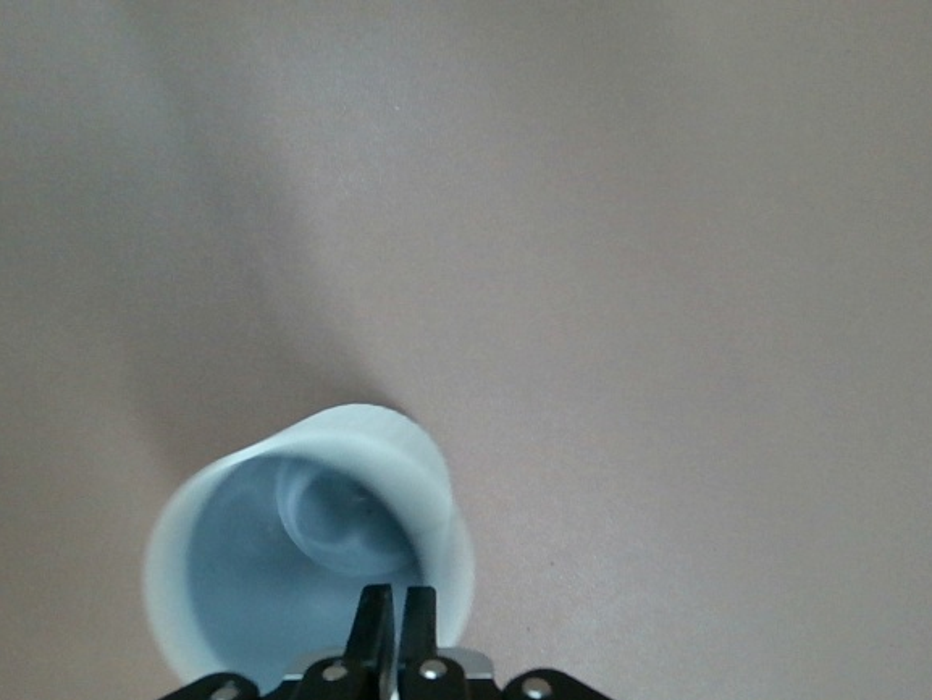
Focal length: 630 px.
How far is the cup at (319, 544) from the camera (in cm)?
23.2
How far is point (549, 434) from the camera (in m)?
0.272
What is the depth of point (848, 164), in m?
0.282
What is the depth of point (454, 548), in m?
0.258
